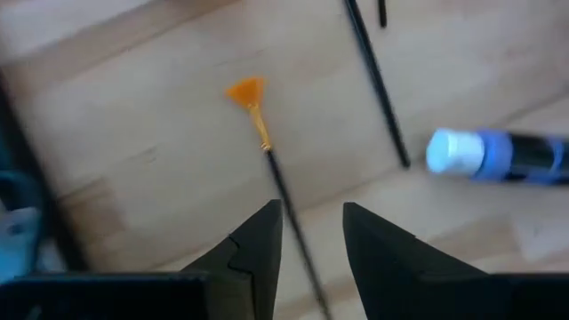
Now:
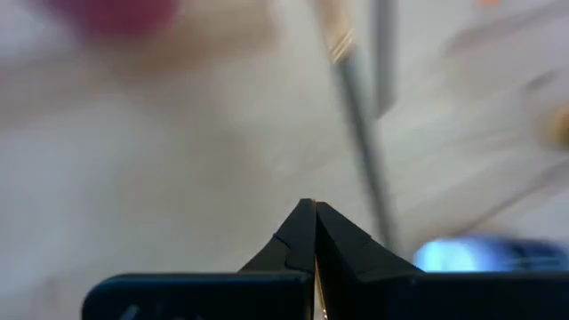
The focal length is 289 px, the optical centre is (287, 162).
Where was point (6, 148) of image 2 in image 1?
[124, 67]
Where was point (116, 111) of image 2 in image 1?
[182, 42]
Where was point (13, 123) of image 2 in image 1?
[128, 52]
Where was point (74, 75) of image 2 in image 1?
[159, 20]
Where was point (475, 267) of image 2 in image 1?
[464, 150]
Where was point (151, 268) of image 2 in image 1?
[204, 150]
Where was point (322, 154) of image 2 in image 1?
[326, 68]
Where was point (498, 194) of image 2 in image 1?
[508, 105]
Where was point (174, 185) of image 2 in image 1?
[218, 90]
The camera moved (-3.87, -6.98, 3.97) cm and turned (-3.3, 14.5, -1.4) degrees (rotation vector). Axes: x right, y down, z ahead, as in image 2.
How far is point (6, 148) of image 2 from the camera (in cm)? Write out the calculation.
Match in image 1: (124, 67)
Lens distortion: small
Corrected for the turn = (124, 67) rotated by (3.3, -14.5, 1.4) degrees = (6, 20)
Parallax in y = 20 − 148 = -128 px
Pixels from centre = 20 − 162 = -142 px
Depth = (focal length × move down − pixels from centre × move ahead) / parallax = (289 × (-6.98) − (-142) × 3.97) / (-128) = (-2017.22 − (-563.74)) / (-128) = -1453.48 / (-128) = 11.4 cm
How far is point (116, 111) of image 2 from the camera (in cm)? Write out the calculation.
Match in image 1: (182, 42)
Lens distortion: small
Corrected for the turn = (182, 42) rotated by (3.3, -14.5, 1.4) degrees = (88, -1)
Parallax in y = -1 − 111 = -112 px
Pixels from centre = -1 − 162 = -163 px
Depth = (focal length × move down − pixels from centre × move ahead) / parallax = (289 × (-6.98) − (-163) × 3.97) / (-112) = (-2017.22 − (-647.11)) / (-112) = -1370.11 / (-112) = 12.2 cm
